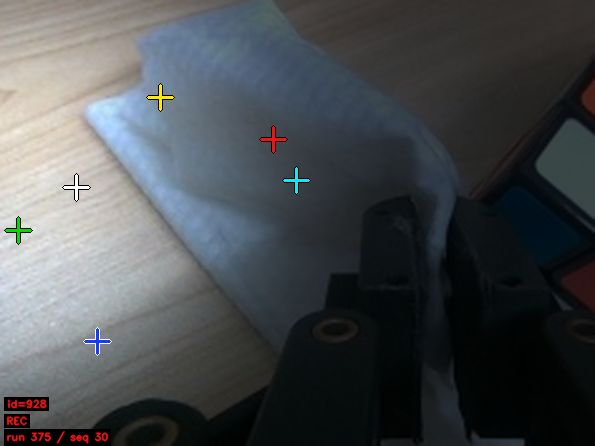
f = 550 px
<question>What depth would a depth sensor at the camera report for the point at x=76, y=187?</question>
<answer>Approximately 5.2 inches.</answer>
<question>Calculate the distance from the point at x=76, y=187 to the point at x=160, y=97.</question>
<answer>Approximately 1.4 inches.</answer>
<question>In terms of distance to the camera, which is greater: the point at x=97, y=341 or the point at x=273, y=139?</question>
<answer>The point at x=97, y=341.</answer>
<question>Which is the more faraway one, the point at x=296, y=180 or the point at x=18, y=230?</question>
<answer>The point at x=18, y=230.</answer>
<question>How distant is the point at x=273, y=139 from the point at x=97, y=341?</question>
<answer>Approximately 2.3 inches.</answer>
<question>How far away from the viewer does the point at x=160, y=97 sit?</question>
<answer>Approximately 4.3 inches.</answer>
